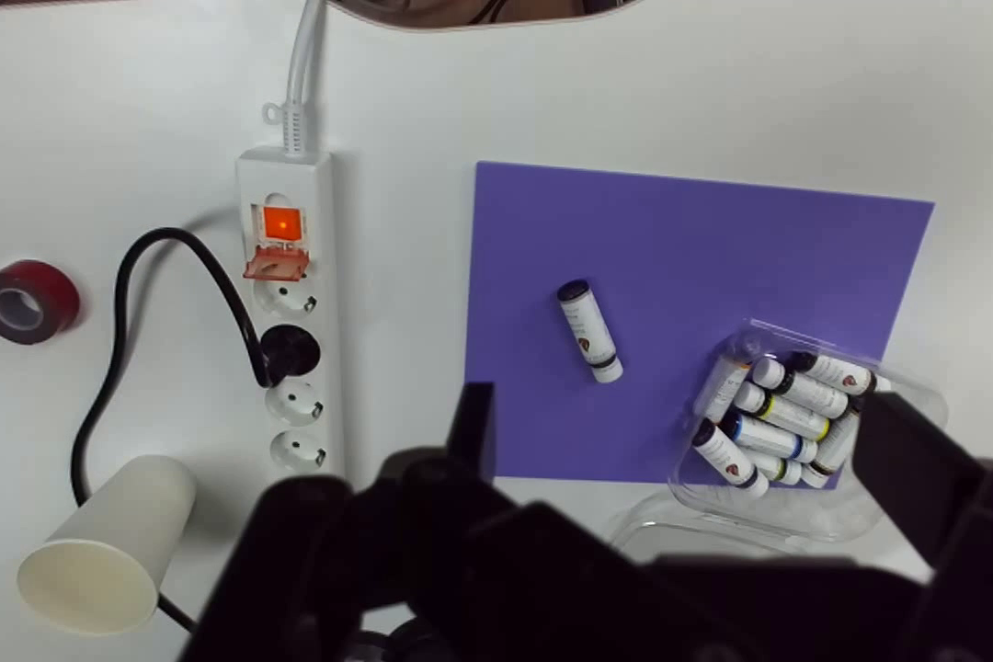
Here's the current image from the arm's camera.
**If a tool must reach the white power strip at (292, 313) from the side not facing the paper cup at (113, 542), is that right or left, from the camera's view?
a. left b. right**
b

**Drawing a vertical divider line midway between the white power strip at (292, 313) and the paper cup at (113, 542), which side of it is the paper cup at (113, 542) on, left or right?
a. right b. left**
b

